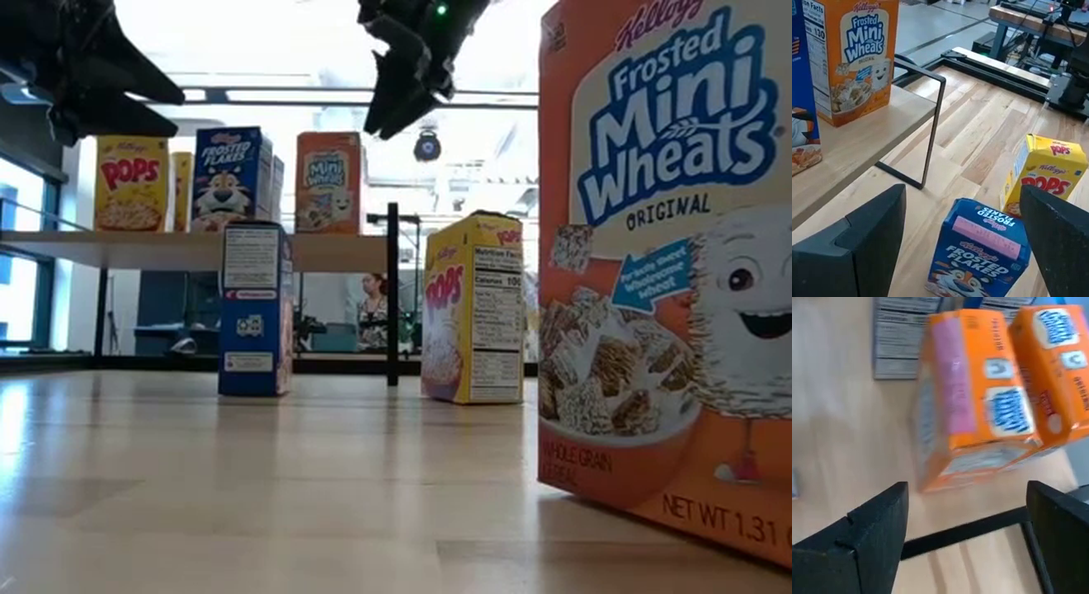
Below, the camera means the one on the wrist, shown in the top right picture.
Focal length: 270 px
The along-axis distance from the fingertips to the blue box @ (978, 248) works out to 3 in.
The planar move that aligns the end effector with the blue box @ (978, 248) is 1 in to the right and 4 in down.
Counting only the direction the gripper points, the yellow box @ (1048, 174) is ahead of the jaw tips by 8 in.
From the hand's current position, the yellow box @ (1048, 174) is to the right.
